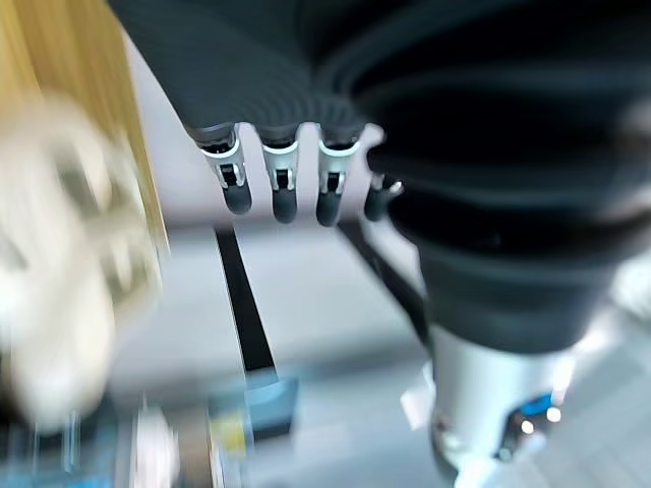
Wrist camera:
<question>Of the spot at pixel x=16, y=157 and the spot at pixel x=185, y=60, which lies nearer to the camera?</question>
<answer>the spot at pixel x=185, y=60</answer>
<question>How far are the spot at pixel x=478, y=455 and the spot at pixel x=185, y=60 from each other in m?</question>
<answer>0.146m</answer>
<question>Estimate the true distance between the spot at pixel x=16, y=157 and the spot at pixel x=436, y=272. Measure in m.</question>
<answer>0.183m</answer>
<question>Need depth of the spot at pixel x=478, y=455 from the camera. Measure in m.</question>
<answer>0.115m</answer>
<question>Determine whether the spot at pixel x=436, y=272 or the spot at pixel x=67, y=201 is closer to the camera.</question>
<answer>the spot at pixel x=436, y=272</answer>
<question>What's the z-distance of the spot at pixel x=545, y=369 from the camera in m?</question>
<answer>0.083m</answer>
